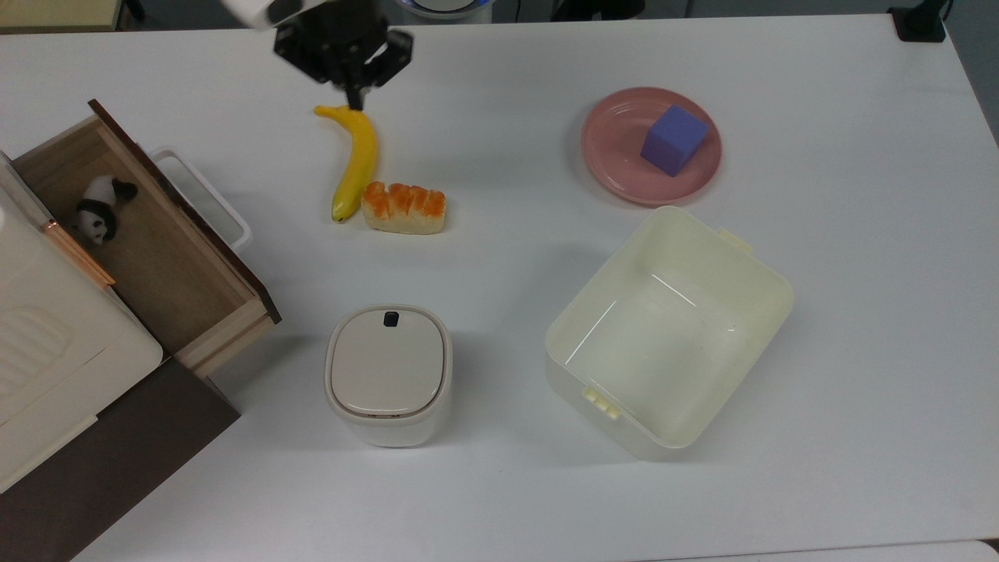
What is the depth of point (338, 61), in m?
0.640
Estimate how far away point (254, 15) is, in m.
0.497
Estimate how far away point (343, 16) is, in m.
0.558
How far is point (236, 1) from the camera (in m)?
0.498
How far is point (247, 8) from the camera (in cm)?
49.6
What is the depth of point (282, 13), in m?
0.512
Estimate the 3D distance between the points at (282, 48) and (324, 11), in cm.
9.8
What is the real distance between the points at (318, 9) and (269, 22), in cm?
5.0
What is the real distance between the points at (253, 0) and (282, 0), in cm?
2.0
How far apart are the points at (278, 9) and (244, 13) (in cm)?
2.4
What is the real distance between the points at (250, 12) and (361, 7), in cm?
9.8
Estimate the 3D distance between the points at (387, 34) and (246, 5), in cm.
15.1
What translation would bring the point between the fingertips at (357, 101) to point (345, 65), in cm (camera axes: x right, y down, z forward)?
-0.3, -2.3, -4.3
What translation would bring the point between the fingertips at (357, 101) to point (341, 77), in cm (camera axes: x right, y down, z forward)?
-0.5, -0.9, -5.3
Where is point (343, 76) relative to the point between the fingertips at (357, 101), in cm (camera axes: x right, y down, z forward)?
-0.3, -0.9, -5.5
